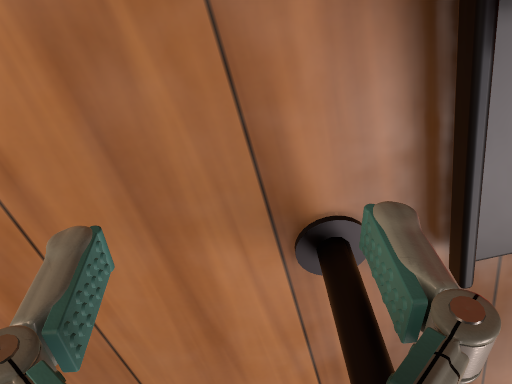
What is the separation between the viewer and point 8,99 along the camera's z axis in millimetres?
185

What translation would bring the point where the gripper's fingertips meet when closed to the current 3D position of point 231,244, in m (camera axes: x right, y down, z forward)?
(-0.008, 0.018, 0.124)

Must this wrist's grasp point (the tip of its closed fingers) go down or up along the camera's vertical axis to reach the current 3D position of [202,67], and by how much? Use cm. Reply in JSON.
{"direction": "up", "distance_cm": 6.5}

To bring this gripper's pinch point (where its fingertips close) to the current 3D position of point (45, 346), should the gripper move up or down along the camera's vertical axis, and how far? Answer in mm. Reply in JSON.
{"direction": "down", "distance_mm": 22}

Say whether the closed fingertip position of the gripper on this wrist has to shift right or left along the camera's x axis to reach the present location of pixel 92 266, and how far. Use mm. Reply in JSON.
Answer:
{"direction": "left", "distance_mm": 34}

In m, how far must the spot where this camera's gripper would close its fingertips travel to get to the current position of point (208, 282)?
0.150

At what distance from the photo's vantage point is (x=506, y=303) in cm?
29.3

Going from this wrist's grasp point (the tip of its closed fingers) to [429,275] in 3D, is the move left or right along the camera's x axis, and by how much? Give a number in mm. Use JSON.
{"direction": "right", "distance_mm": 43}

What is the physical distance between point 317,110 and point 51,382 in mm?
155

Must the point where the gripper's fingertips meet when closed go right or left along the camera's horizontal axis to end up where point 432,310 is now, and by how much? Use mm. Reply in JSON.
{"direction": "right", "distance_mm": 41}

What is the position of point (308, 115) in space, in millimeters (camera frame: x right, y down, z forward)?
(25, -36, 199)

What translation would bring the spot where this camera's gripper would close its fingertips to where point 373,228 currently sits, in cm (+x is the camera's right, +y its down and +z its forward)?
(3.6, -0.2, -1.0)

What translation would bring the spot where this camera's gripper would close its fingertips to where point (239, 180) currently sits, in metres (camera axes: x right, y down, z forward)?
(-0.003, -0.017, 0.098)

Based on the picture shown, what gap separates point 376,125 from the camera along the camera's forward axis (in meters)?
0.204

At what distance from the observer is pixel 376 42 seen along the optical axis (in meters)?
0.181

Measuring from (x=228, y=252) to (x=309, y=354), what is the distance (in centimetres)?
12.1

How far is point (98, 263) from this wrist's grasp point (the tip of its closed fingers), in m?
0.037

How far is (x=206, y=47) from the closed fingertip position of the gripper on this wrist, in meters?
0.093

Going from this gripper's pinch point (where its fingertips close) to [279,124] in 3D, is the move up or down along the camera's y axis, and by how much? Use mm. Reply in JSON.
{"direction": "up", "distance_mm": 43}

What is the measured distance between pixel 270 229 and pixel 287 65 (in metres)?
0.094
